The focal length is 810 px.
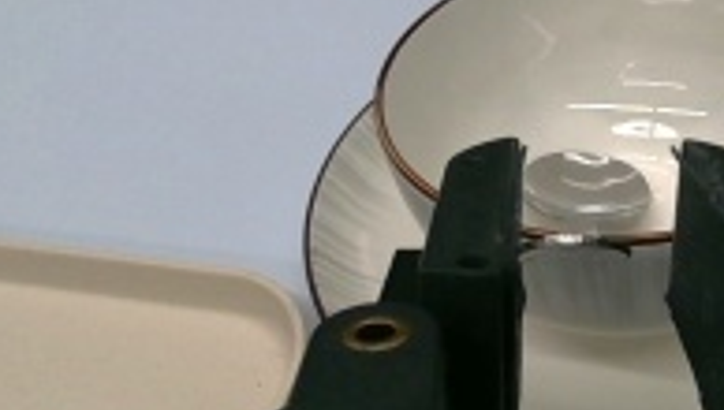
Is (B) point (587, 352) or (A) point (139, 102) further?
(A) point (139, 102)

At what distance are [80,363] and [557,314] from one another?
0.149 m

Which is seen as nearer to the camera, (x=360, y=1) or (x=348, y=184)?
(x=348, y=184)

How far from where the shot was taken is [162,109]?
0.362 m

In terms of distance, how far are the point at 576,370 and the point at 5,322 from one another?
18.4cm

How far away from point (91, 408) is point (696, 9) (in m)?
0.225

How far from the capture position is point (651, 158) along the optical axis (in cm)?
26.0

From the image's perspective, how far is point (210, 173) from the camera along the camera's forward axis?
0.323 meters

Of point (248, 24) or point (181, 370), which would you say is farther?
point (248, 24)

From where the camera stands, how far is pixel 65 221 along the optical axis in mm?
320

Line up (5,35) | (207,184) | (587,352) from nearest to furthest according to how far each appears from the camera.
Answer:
1. (587,352)
2. (207,184)
3. (5,35)

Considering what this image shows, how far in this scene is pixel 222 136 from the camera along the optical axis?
33.9 centimetres

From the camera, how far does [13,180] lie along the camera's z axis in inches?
13.58

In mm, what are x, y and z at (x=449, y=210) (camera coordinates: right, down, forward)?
(10, 1, 87)

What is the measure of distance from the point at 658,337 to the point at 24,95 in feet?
1.002

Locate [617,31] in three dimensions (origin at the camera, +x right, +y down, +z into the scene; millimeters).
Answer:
(88, -60, 269)

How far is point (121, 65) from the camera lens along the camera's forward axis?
395 mm

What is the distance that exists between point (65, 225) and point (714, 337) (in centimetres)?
27.6

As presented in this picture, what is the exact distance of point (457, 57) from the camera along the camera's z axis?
0.862 ft

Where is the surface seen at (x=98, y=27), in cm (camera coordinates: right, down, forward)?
(-12.5, -8.7, 42.7)

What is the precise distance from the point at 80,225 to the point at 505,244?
0.862 ft

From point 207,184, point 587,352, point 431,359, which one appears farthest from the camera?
point 207,184

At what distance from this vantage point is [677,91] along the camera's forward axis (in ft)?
0.863
